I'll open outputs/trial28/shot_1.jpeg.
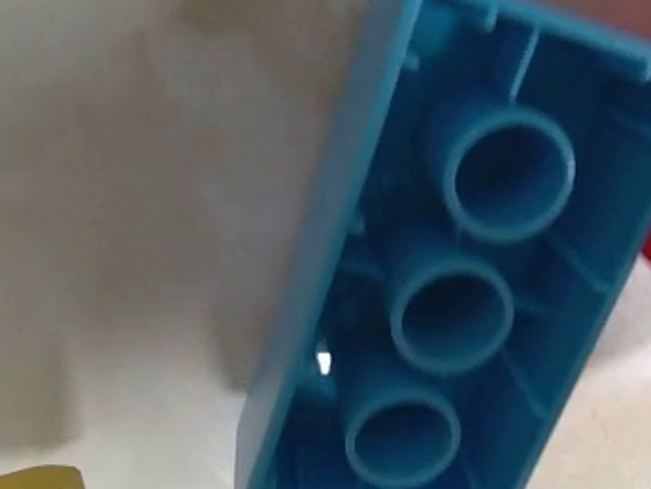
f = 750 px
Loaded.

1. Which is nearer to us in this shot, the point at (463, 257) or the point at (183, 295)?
the point at (463, 257)
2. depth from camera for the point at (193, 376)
10.3 cm
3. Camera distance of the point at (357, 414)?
8.1 cm
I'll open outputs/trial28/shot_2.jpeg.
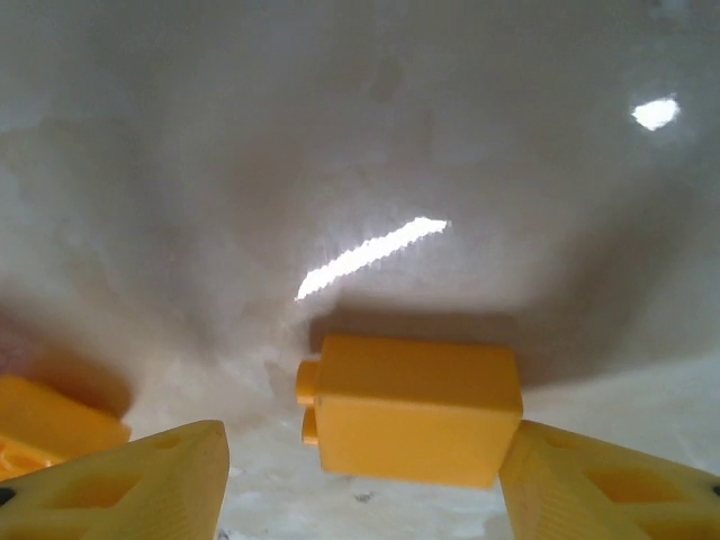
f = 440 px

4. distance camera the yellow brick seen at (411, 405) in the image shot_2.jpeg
8.1 cm
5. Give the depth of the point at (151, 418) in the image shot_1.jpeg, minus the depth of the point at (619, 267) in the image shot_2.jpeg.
3.0 cm
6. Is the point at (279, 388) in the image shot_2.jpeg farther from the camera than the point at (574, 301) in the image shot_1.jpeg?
yes
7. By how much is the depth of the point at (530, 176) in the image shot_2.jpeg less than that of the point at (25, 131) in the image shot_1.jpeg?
2.1 cm
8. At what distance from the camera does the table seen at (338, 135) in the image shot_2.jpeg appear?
6.6 cm
